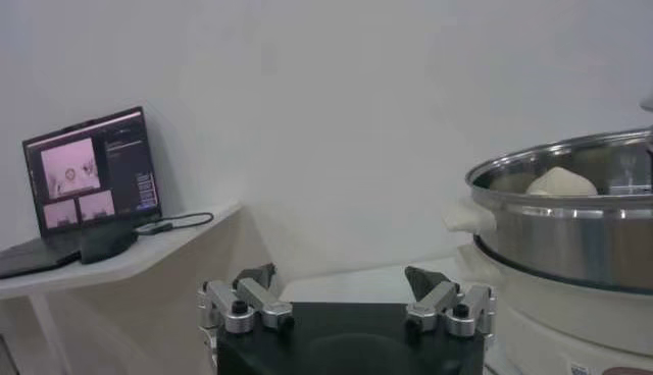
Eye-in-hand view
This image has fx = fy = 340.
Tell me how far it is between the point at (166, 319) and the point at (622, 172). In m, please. 0.971 meters.
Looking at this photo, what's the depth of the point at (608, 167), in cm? 42.8 centimeters.
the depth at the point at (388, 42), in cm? 64.3 centimeters.
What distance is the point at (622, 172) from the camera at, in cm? 42.0 centimeters.
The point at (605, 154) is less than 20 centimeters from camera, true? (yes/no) No.
